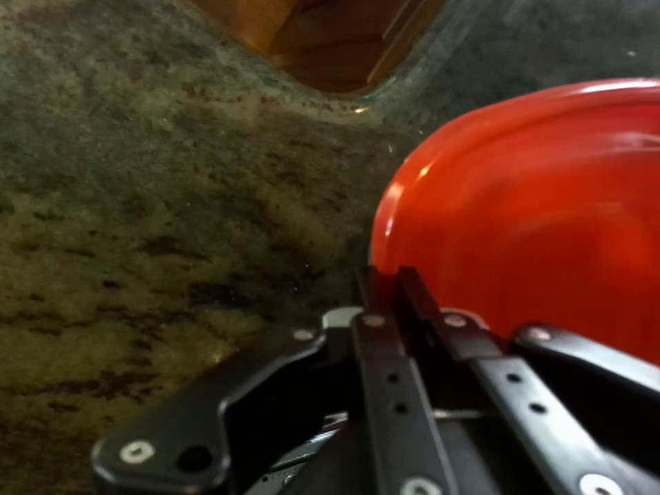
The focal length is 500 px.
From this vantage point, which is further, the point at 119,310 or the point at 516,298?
the point at 119,310

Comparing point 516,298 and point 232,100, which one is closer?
point 516,298

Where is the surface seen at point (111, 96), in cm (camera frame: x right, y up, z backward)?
(-11.6, 8.0, -26.0)

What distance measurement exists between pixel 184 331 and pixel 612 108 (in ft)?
0.832

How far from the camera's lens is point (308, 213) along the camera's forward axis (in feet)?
1.023

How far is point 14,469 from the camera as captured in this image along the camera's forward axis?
31.6 centimetres

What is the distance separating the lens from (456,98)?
314mm

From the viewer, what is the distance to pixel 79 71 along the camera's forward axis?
0.252 metres

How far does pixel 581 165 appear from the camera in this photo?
0.584 feet

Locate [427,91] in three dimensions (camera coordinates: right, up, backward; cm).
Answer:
(5.8, 9.3, -30.8)

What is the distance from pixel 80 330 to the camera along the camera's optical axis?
0.972 ft

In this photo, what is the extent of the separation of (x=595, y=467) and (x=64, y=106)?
273mm

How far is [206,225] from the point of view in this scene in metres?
0.297

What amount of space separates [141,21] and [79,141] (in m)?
0.071

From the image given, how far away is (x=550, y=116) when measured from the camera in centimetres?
16.6

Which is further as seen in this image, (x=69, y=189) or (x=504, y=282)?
(x=69, y=189)

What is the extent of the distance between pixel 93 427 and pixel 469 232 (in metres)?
0.277
